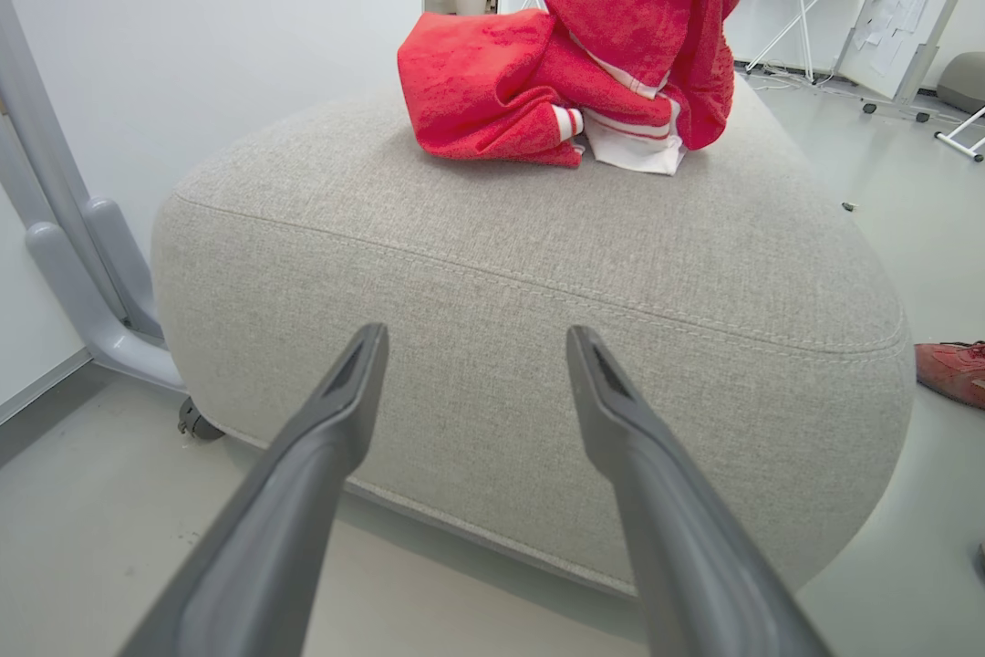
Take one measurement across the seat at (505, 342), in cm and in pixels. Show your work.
Real size ≈ 50.5 cm
Endpoints: (169, 349), (908, 335)
Size in pixels = √((908 - 169)² + (349 - 335)²) = 739 px
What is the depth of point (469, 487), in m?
0.31
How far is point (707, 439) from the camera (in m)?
0.23
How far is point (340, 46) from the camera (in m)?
0.87
